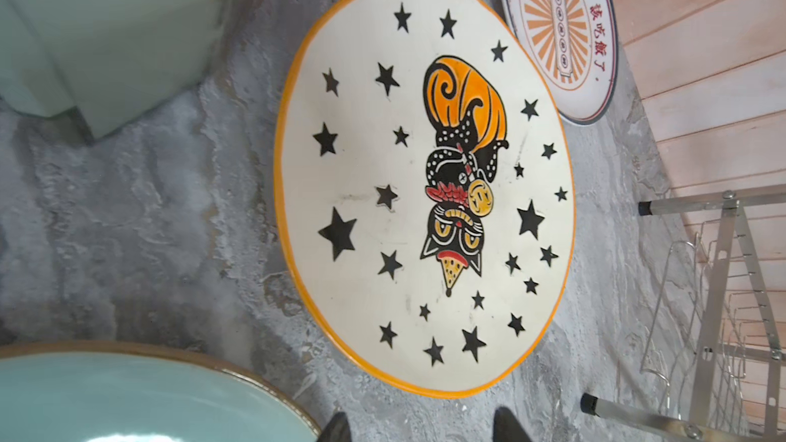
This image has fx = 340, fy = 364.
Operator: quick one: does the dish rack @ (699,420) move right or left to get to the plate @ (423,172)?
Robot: left
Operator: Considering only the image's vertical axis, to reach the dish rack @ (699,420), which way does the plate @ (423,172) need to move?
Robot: down
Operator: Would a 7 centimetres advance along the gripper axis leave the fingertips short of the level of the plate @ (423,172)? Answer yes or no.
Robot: yes
